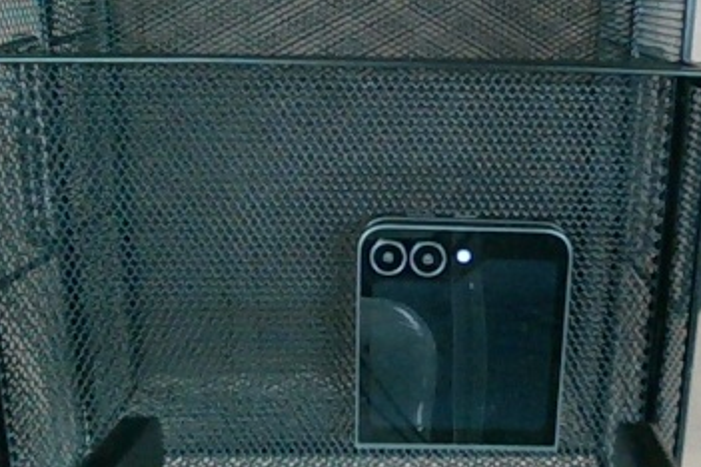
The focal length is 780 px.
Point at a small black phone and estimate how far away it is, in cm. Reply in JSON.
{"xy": [462, 298], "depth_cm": 26.3}
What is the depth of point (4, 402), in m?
0.280
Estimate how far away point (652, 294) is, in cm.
28.8
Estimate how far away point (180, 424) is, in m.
0.380
